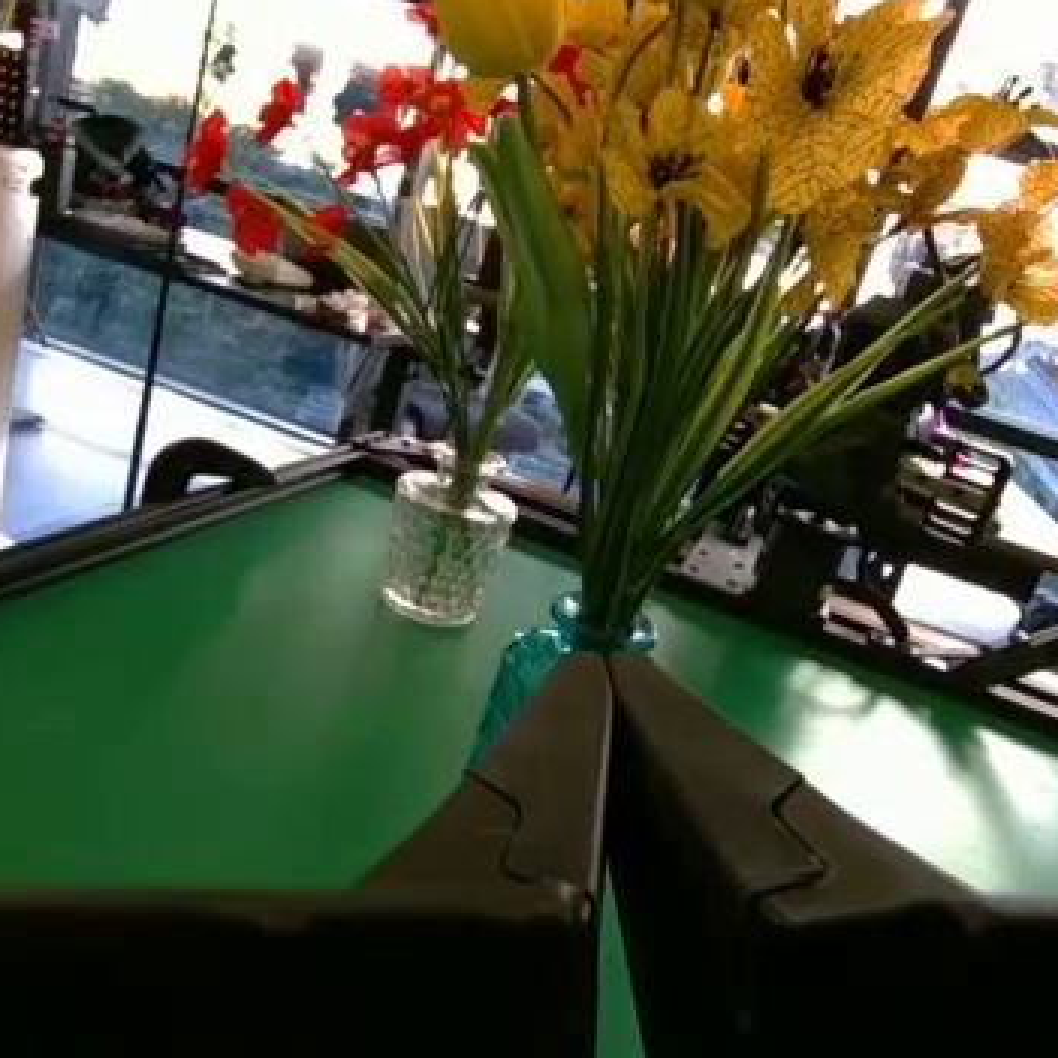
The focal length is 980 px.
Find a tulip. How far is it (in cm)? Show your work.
Pixel: (486, 34)
Edges: (441, 25), (562, 25)
Size in pixels = 562 - 441 = 121 px
Physical size ≈ 3.3 cm
Distance from the camera = focal length × physical size / size in pixels = 980 × 3.3 / 121 = 26.7 cm
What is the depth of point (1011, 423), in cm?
336.7
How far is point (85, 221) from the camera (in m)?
2.224
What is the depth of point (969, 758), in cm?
63.3
